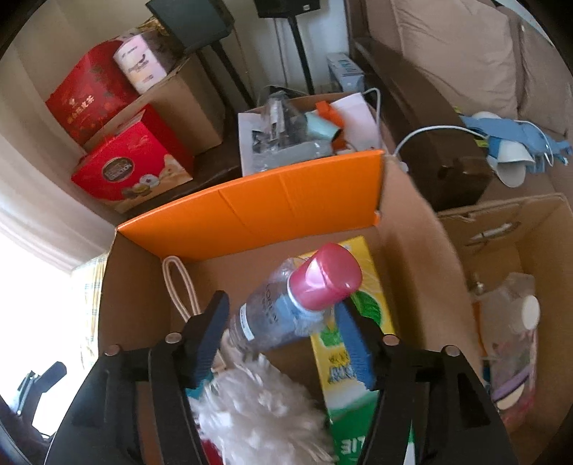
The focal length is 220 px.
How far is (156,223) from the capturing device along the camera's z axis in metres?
0.16

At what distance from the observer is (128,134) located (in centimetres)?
36.9

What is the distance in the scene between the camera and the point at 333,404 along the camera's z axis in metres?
0.11

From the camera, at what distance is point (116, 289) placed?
0.500 feet

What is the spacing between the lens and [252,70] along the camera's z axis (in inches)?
25.91

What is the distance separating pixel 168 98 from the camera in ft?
1.34

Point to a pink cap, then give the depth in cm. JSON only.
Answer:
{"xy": [326, 276], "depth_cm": 9.5}

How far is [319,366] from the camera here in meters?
0.12

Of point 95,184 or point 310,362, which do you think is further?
point 95,184

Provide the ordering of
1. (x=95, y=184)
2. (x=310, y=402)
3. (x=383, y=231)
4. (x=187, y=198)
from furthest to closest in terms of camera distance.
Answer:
1. (x=95, y=184)
2. (x=383, y=231)
3. (x=187, y=198)
4. (x=310, y=402)

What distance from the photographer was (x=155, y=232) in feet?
0.56

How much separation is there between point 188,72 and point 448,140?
57.7 cm

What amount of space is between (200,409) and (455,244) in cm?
26.1

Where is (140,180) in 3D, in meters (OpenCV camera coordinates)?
(-0.391, -0.143, 0.496)

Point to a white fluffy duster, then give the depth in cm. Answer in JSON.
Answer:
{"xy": [258, 406], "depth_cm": 9.5}

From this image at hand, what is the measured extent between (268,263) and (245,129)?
1.357ft

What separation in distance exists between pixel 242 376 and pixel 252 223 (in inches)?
4.53

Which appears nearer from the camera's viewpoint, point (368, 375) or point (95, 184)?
point (368, 375)

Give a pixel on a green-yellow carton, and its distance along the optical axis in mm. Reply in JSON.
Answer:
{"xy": [341, 359], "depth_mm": 123}

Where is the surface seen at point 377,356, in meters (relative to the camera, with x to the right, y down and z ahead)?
(0.033, 0.044, 0.067)
